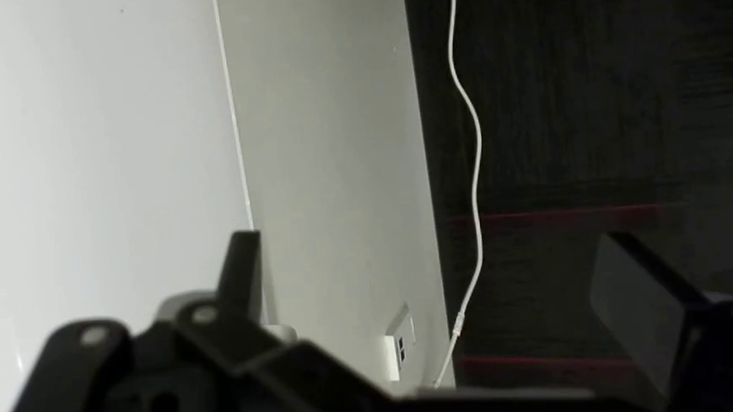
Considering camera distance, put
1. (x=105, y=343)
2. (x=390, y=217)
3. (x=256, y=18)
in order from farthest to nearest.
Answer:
1. (x=390, y=217)
2. (x=256, y=18)
3. (x=105, y=343)

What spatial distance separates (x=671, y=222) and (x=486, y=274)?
38.2cm

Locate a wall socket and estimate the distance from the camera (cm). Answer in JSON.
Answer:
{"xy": [403, 340], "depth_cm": 102.3}

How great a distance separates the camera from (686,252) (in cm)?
130.3

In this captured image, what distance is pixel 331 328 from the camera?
2.384ft

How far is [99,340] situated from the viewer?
4.02 inches

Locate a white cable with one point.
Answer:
[477, 160]

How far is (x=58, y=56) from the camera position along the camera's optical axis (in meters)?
0.339

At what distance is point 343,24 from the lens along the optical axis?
0.900 metres

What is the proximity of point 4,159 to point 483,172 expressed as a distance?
1.181 m

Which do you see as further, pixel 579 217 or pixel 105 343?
pixel 579 217

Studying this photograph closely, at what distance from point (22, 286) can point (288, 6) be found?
1.585ft

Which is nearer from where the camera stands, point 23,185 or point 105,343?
point 105,343

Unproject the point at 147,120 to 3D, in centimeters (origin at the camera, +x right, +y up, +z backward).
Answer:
(-15.2, 5.9, -41.6)

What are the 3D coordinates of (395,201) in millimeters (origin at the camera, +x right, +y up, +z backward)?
(48, 8, -1088)

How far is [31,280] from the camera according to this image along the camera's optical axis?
31.3 centimetres

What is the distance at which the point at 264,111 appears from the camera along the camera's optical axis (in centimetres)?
60.5

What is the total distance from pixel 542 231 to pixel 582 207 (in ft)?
0.310

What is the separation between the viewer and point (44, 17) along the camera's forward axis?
1.079 feet
